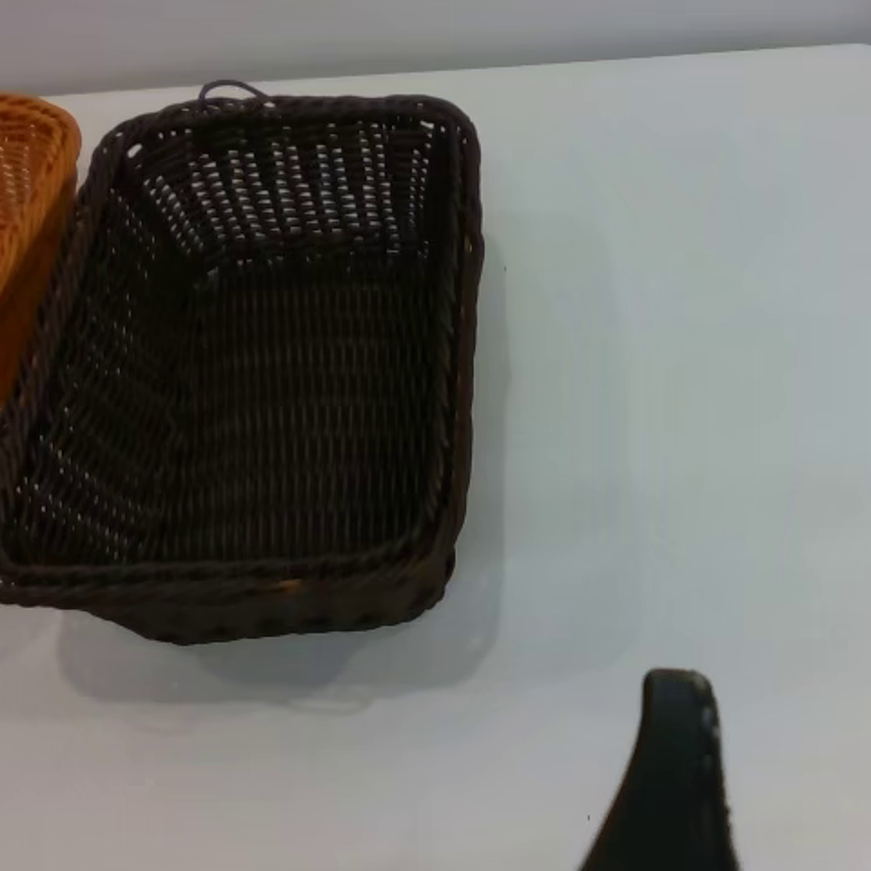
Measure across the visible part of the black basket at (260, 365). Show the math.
Physical size ≈ 20.5 cm
Edges: (27, 352), (473, 379)
Apparent size = √((473 - 27)² + (379 - 352)²) = 447 px
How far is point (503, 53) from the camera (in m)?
0.76
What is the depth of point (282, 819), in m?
0.47
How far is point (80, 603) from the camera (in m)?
0.44
